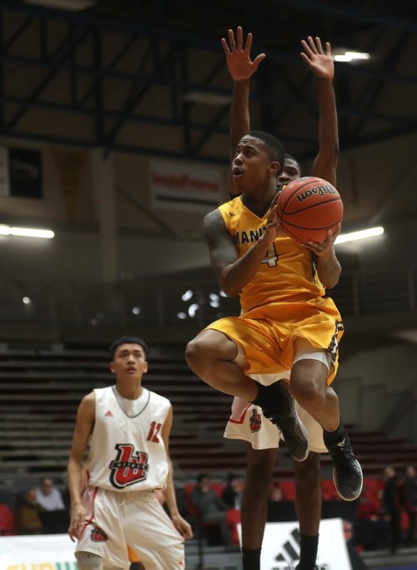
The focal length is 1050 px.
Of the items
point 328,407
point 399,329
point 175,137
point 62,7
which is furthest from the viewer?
point 175,137

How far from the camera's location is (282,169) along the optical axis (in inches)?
221

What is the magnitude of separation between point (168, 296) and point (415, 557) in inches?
441

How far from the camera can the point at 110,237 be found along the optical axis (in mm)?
23406

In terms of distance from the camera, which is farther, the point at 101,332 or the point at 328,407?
the point at 101,332

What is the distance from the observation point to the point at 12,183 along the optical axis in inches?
882

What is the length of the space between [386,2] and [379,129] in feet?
9.54

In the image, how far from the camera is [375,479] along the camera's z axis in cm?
1830

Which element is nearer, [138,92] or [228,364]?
[228,364]

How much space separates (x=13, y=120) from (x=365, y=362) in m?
9.56

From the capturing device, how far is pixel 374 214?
2422 centimetres

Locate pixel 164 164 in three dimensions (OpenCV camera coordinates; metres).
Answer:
(-1.03, -2.83, 24.56)

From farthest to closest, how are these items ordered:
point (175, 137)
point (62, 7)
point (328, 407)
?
point (175, 137) > point (62, 7) > point (328, 407)

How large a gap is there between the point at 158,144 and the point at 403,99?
5.76m

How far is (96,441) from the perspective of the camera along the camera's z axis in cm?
728

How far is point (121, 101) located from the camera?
24.0m

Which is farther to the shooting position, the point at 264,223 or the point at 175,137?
the point at 175,137

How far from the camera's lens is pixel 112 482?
7121 mm

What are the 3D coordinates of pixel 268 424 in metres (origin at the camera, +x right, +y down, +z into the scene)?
(0.33, 0.75, 5.64)

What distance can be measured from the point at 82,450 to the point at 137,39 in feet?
58.5

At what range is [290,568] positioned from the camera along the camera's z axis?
8938 mm

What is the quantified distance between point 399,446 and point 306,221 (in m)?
17.2

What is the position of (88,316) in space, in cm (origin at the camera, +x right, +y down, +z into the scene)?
(-265, 69, 2314)
